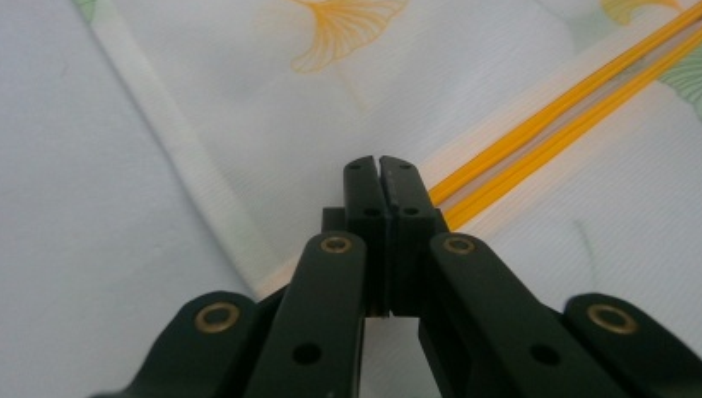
Query: Let me know the depth of the surface at 472,231.
A) 0.458 metres
B) 0.228 metres
C) 0.056 metres
D) 0.113 metres
Result: D
Query: checking depth order, the surface at 562,374 or the surface at 21,299 nearer the camera?
A) the surface at 21,299
B) the surface at 562,374
Result: B
Query: Please report the distance between the lens and the surface at 429,380.
A) 0.056 metres
B) 0.188 metres
C) 0.346 metres
D) 0.102 metres
Result: D
Query: Is the surface at 692,60 less than 0.3 metres away from where the picture was taken?
A) No
B) Yes
Result: B
Query: distance camera the surface at 41,202
A) 0.197 metres
B) 0.117 metres
Result: B
